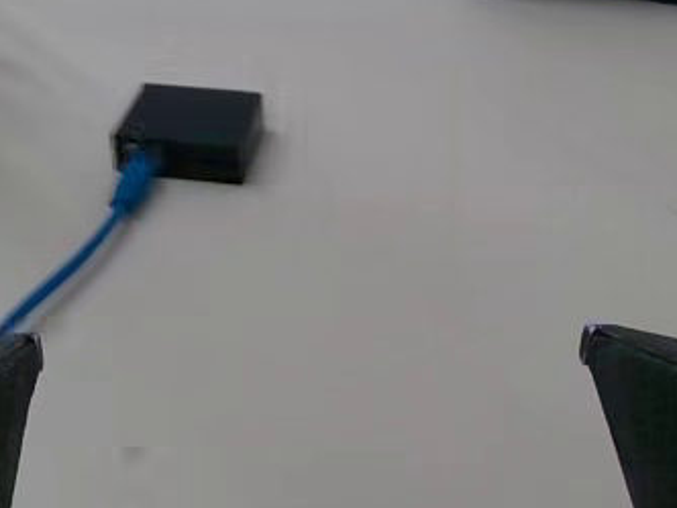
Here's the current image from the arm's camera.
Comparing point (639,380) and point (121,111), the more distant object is point (121,111).
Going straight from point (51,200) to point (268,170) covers 8.7 cm.
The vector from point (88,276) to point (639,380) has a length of 21.6 cm.
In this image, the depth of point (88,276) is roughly 27.3 cm.
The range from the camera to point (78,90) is 36.5 cm.
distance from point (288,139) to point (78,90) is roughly 10.5 cm
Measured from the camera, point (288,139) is 34.6 cm away.
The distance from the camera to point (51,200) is 30.4 cm.
